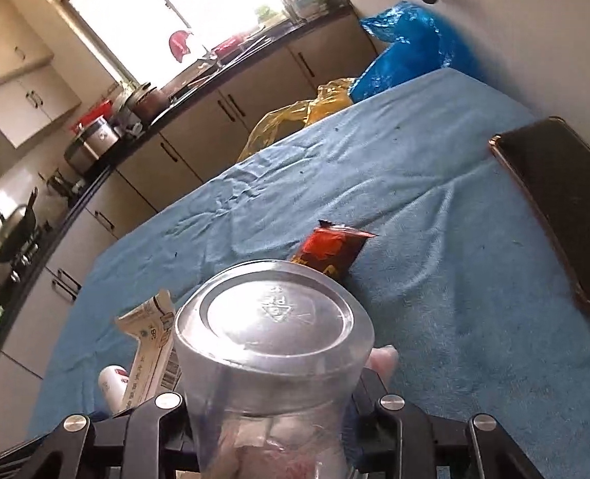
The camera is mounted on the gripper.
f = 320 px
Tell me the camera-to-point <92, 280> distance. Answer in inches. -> 19.1 inches
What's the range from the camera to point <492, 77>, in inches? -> 17.0 inches
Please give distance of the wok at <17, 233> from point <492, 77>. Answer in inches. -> 66.7 inches
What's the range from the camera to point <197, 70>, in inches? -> 65.9 inches
